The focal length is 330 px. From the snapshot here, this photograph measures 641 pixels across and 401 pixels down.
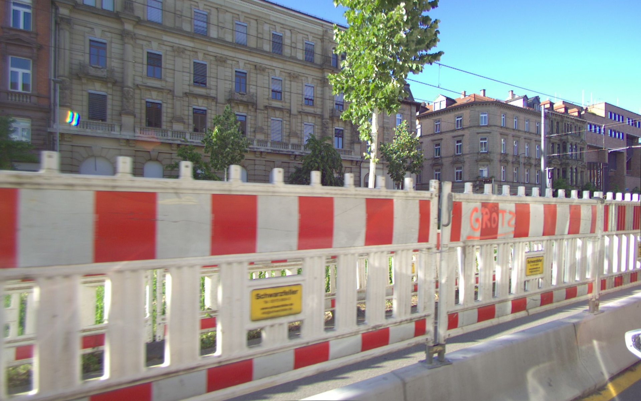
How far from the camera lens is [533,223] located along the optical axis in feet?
8.93

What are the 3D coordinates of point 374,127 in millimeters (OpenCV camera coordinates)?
(838, -1184, 5379)

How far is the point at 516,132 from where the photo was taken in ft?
162

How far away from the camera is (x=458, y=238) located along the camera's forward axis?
2166 millimetres

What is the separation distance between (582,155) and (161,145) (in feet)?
225

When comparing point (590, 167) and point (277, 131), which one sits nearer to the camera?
point (277, 131)

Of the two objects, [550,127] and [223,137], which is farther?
[550,127]

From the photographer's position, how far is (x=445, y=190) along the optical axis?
163 feet

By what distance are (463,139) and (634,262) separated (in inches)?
1888

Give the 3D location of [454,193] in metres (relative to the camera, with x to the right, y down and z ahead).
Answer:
(20.88, -1.48, 52.18)

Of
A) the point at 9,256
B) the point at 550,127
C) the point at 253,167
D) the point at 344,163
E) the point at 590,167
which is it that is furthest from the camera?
the point at 590,167

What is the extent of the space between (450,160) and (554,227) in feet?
162

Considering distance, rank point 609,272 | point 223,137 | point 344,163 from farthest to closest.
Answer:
point 344,163 > point 223,137 > point 609,272

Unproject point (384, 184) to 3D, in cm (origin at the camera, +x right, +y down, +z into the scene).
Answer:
(675, -196, 3632)

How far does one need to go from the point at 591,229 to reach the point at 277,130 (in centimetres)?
2904

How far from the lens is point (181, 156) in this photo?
85.2 feet

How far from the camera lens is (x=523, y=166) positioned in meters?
50.6

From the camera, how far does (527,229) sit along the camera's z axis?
2647 mm

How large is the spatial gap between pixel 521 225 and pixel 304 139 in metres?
30.0

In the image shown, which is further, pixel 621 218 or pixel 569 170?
pixel 569 170

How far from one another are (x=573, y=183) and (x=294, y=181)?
53394mm

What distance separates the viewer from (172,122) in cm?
2577

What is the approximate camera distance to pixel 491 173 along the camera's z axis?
45723 millimetres
